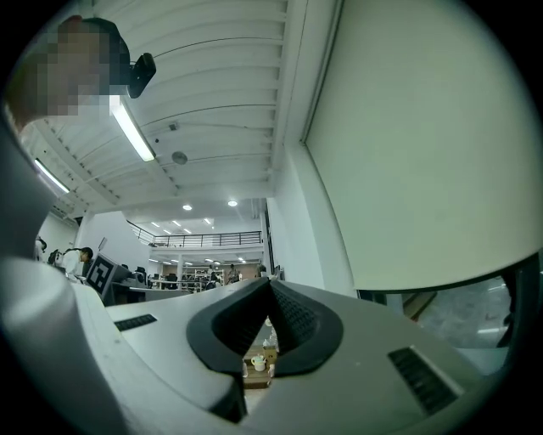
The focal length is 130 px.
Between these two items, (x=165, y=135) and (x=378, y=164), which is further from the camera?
(x=165, y=135)

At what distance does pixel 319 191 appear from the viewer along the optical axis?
96.9 centimetres

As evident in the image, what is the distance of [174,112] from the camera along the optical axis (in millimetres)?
935

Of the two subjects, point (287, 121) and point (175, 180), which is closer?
point (287, 121)

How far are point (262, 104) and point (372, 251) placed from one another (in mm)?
1542

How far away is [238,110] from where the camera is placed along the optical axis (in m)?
1.085

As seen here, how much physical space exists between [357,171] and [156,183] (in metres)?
2.752

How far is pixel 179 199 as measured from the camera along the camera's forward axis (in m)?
2.064

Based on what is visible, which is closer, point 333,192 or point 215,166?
point 333,192

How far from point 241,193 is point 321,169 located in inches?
56.53

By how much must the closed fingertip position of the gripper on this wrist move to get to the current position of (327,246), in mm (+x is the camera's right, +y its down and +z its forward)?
(391, 148, 678)

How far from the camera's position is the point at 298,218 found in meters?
1.102

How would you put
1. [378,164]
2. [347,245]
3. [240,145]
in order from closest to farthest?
1. [378,164]
2. [347,245]
3. [240,145]

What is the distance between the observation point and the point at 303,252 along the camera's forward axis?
1019 mm

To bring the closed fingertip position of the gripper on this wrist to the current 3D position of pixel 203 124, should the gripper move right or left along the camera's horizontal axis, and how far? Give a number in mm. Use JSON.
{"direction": "left", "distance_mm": 731}

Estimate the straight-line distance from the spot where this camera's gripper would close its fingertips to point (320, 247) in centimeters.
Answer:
77.1

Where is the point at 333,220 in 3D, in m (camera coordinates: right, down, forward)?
(0.458, 0.030, 0.866)

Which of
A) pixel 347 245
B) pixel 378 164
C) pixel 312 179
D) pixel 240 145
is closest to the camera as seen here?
pixel 378 164

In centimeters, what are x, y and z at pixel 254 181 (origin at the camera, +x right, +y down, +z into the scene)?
(-26.5, -60.1, 215.3)

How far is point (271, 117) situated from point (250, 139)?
1.229 ft

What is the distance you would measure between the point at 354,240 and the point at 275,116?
138.0 centimetres

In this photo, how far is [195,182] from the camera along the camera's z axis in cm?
198.1

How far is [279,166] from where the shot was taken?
5.386 ft

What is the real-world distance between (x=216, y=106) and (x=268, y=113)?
545 millimetres

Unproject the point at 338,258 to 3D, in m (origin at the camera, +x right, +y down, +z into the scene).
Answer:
(0.446, 0.276, 0.752)

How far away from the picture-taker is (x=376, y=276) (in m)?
0.503

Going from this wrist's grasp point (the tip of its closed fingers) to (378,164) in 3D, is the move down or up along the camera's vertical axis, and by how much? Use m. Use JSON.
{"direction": "up", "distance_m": 0.294}
